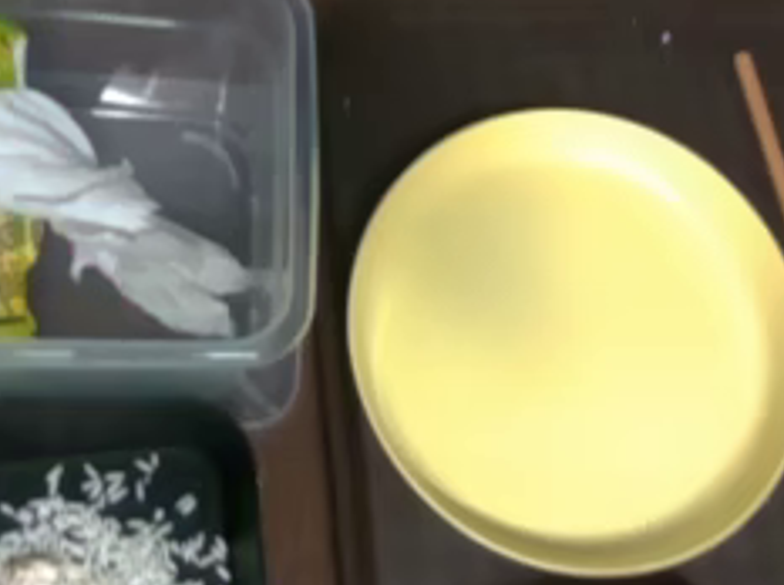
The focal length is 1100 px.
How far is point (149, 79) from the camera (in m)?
0.408
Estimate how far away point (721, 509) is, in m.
0.413
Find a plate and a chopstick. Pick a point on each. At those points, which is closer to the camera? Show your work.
Plate: pixel (573, 321), depth ~ 43.7 cm
Chopstick: pixel (745, 65), depth ~ 49.1 cm
Depths: 43.7 < 49.1
Closer: plate
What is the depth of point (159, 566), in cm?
38.0
